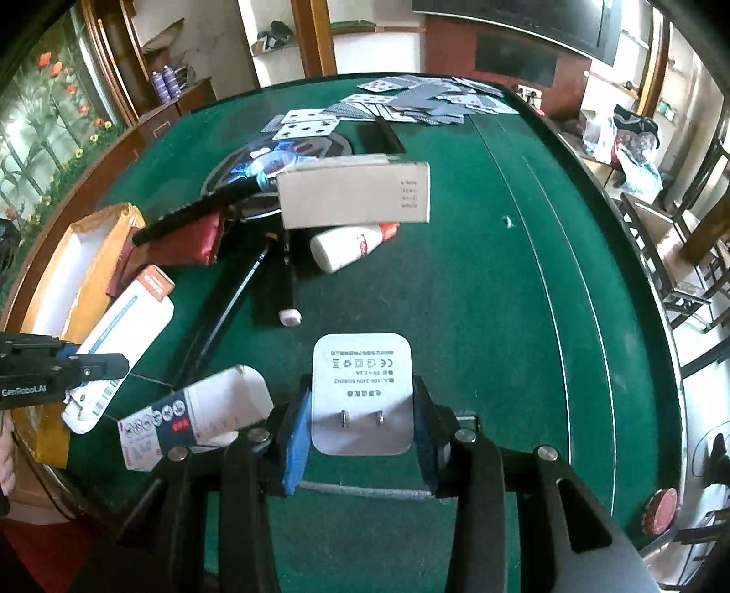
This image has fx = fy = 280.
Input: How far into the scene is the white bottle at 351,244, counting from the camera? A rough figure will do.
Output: approximately 7 in
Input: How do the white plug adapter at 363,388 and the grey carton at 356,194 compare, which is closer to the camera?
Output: the white plug adapter
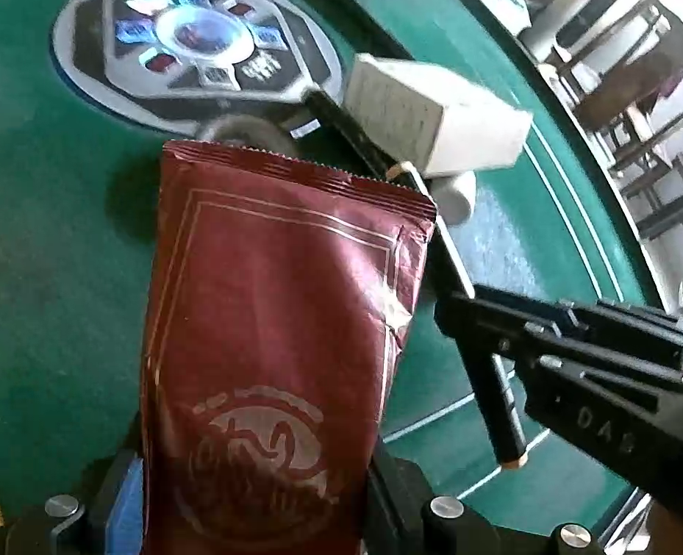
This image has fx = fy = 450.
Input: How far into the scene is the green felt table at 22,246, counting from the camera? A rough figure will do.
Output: approximately 6 in
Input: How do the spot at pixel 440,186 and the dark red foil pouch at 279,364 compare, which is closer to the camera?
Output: the dark red foil pouch at 279,364
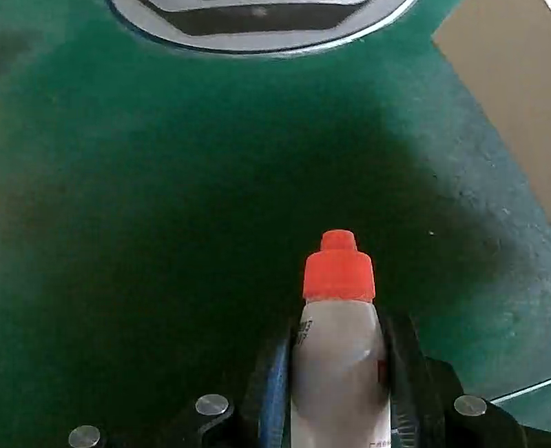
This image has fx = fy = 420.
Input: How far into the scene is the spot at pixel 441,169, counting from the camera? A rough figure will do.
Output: approximately 7 in
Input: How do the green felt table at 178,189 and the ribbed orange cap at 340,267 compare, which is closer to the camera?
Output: the ribbed orange cap
